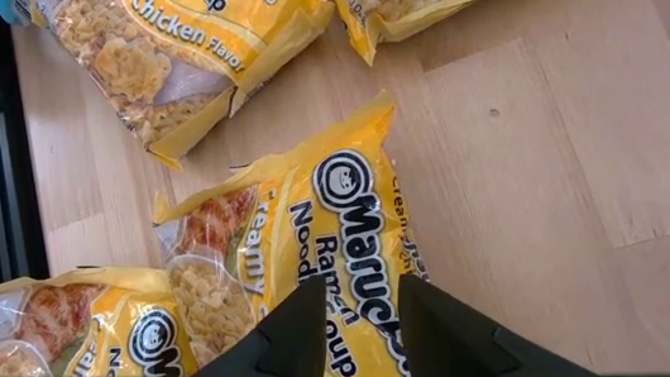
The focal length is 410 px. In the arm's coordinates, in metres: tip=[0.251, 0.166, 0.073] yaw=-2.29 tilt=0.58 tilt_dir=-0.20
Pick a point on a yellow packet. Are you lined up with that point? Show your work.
Yellow packet: pixel (329, 258)
Where the gripper would land: (393, 294)
Gap right in the picture ≈ -0.022 m
Gap up in the picture ≈ 0.014 m
Picture right, in the arm's axes = (cos(yaw), sin(yaw)) = (cos(-2.29), sin(-2.29)) = (-0.659, -0.752)
Picture up, in the arm's axes = (-sin(yaw), cos(yaw)) = (0.752, -0.659)
Move = gap right × picture right + gap up × picture up = -0.022 × (-0.659, -0.752) + 0.014 × (0.752, -0.659) = (0.025, 0.007) m
New position = tip + move = (0.251, 0.166) + (0.025, 0.007) = (0.276, 0.173) m
Distance to move = √(0.025² + 0.007²) = 0.026 m
Lined up (within 0.02 m)? 0.026 ≥ 0.02, so no
